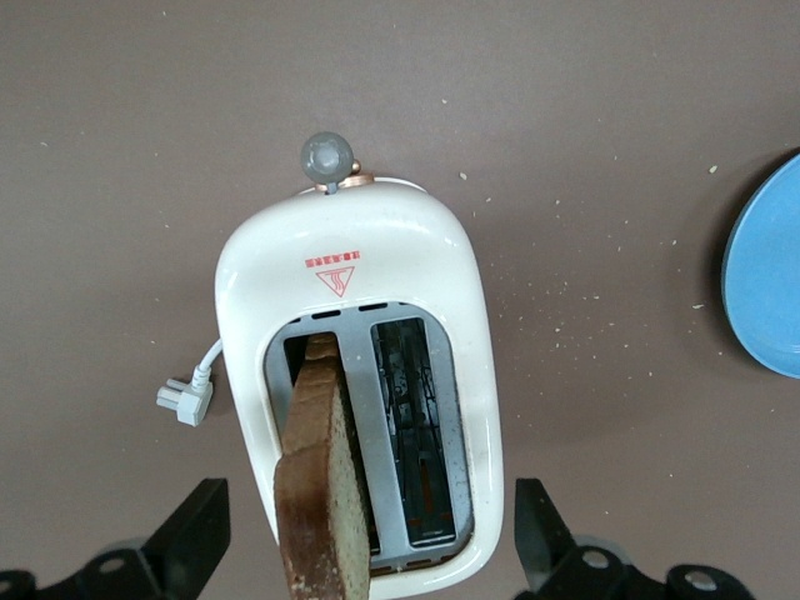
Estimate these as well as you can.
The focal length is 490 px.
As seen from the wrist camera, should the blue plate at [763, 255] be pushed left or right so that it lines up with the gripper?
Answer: left
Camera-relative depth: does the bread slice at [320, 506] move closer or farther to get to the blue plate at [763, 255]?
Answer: farther
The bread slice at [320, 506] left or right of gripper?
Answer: left
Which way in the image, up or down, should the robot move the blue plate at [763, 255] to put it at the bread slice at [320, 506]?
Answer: down
